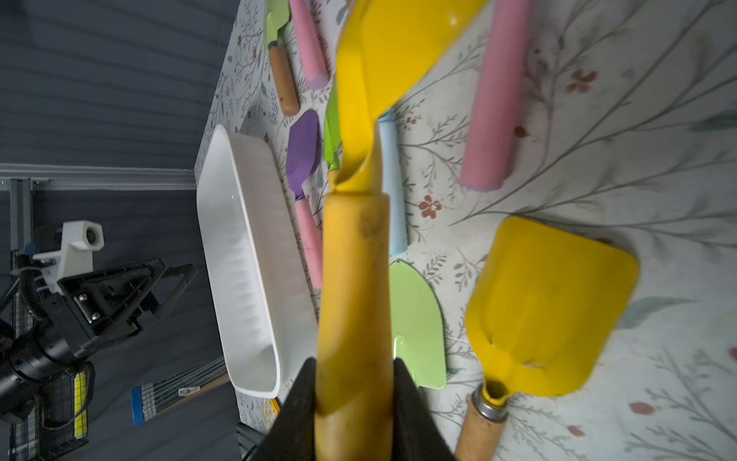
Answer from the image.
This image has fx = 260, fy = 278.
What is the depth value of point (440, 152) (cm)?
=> Approximately 19.8 centimetres.
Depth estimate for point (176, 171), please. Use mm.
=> Estimated at 843 millimetres.
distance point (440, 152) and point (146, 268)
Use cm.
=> Somewhere around 31.0 centimetres.
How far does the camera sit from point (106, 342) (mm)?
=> I'd say 256 millimetres.
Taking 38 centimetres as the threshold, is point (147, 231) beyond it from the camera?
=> Yes.
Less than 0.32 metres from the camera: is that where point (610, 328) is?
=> Yes.
